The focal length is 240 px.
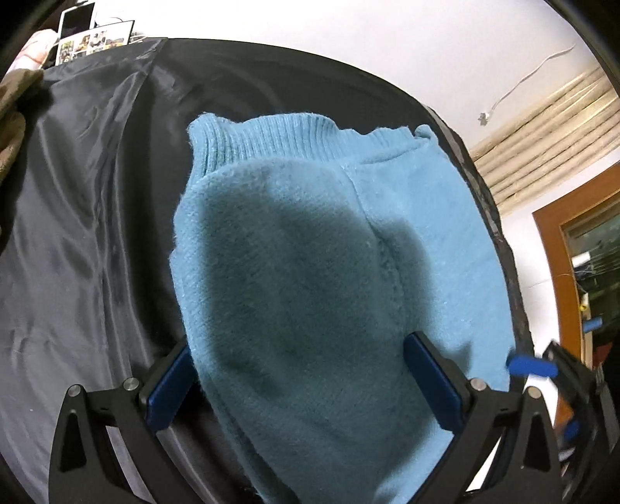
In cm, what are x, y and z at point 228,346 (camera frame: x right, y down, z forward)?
(-3.0, 3.0, 8.2)

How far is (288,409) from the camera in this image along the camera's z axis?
0.086 meters

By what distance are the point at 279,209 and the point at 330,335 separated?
0.212 feet

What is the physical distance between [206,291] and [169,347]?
43mm

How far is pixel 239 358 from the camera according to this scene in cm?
8.3

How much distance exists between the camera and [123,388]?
0.183 feet

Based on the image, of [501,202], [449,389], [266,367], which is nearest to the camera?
[449,389]

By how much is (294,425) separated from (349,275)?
0.249 ft

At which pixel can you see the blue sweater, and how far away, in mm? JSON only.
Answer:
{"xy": [318, 248], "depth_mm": 116}

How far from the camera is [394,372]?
0.116 metres

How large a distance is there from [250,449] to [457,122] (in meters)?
1.308

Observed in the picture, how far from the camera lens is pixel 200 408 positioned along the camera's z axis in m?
0.090

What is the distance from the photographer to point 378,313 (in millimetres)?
122

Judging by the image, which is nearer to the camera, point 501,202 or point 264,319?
point 264,319

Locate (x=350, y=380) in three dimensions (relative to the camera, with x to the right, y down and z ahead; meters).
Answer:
(0.021, 0.057, 0.106)

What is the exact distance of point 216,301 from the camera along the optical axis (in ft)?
0.278

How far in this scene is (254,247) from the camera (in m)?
0.099

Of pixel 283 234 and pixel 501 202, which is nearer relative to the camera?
pixel 283 234
